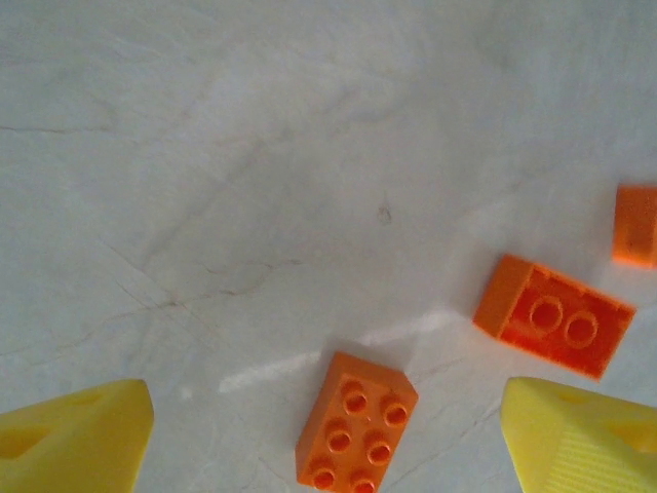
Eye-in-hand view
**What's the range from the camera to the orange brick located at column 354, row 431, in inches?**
5.9 in

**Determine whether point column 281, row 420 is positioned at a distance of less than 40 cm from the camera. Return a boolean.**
True

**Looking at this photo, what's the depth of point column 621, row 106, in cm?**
16.0 cm

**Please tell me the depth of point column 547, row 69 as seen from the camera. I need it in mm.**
154 mm

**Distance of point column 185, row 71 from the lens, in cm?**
14.2 cm

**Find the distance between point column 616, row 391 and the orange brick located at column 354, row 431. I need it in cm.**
12.5 cm

